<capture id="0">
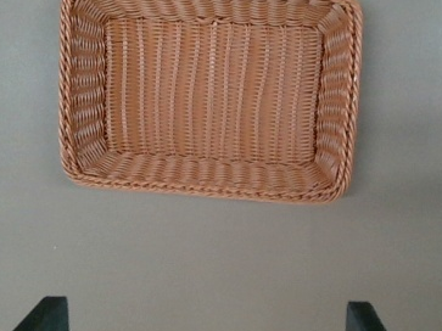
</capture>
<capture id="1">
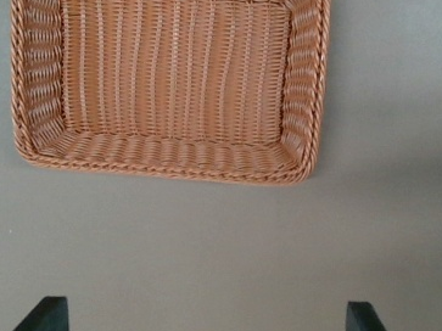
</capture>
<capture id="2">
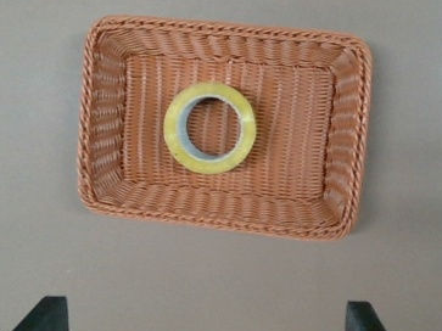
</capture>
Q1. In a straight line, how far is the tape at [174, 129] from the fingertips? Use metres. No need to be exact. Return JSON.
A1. {"value_m": 0.44}

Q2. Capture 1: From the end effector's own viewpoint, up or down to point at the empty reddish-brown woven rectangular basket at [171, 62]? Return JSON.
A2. {"value": "up"}

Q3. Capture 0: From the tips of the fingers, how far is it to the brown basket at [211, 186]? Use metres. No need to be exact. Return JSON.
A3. {"value_m": 0.40}

